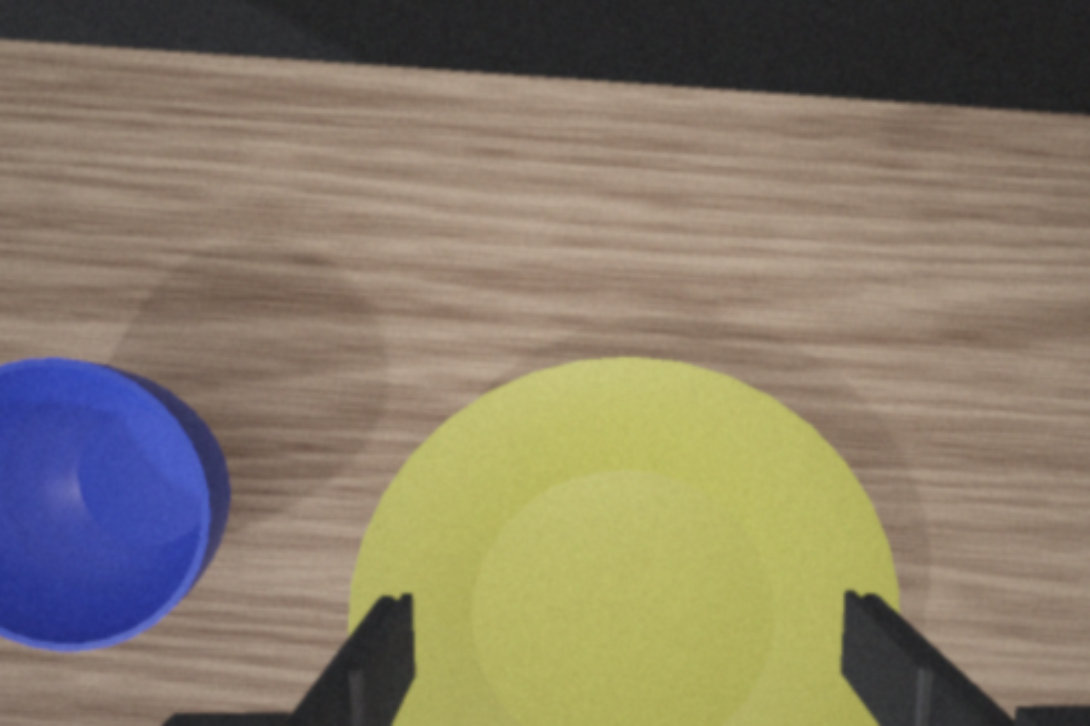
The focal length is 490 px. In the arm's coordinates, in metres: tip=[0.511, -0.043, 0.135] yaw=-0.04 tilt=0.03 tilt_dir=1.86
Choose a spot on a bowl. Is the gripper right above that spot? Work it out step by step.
Bowl: pixel (87, 502)
Going straight down, the gripper lands at: (608, 481)
Gap right in the image: about -0.236 m
Gap up in the image: about -0.010 m
Image right, in the arm's axes = (cos(yaw), sin(yaw)) = (cos(-0.04), sin(-0.04)) = (0.999, -0.040)
Image up, in the arm's axes = (-sin(yaw), cos(yaw)) = (0.040, 0.999)
Move = gap right * image right + gap up * image up = -0.236 * (0.999, -0.040) + (-0.010) * (0.040, 0.999) = (-0.236, -0.001) m
Target = tip + move = (0.511, -0.043) + (-0.236, -0.001) = (0.275, -0.044) m
Length of the move = sqrt((-0.236)^2 + (-0.001)^2) = 0.236 m
Lined up (within 0.02 m)? 0.236 >= 0.02, so no
